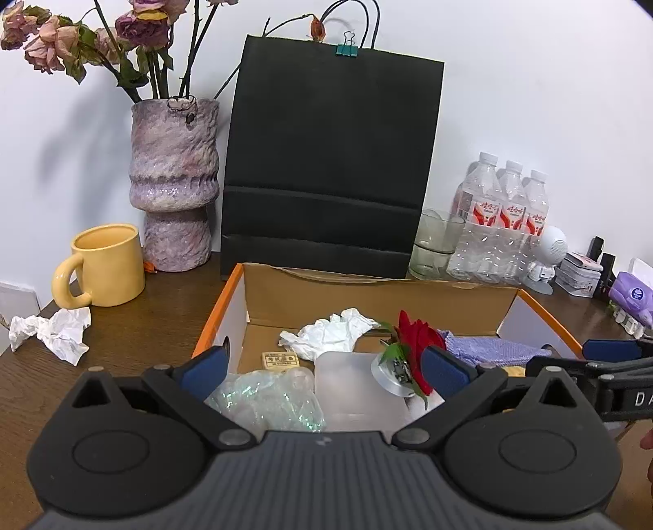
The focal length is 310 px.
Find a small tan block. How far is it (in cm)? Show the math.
Location: (278, 360)
Opposite edges: (262, 362), (299, 361)
Span in the image = sqrt((299 - 262)^2 + (362 - 361)^2) = 37 px
Real span ≈ 3.2 cm
Distance from the camera = focal length * real span / span in the image = 310 * 3.2 / 37 = 26.8 cm
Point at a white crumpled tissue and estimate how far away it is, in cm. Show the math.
Location: (335, 332)
Opposite edges: (290, 349), (376, 322)
Span in the image = sqrt((376 - 290)^2 + (349 - 322)^2) = 90 px
Real span ≈ 8.3 cm
Distance from the camera = focal length * real span / span in the image = 310 * 8.3 / 90 = 28.6 cm
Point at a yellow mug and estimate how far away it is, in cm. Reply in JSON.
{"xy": [106, 267], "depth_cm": 27.9}
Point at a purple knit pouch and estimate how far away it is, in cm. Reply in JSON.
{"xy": [490, 351], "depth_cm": 24.5}
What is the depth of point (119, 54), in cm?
24.1
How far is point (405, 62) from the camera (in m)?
0.294
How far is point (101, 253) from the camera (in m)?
0.269
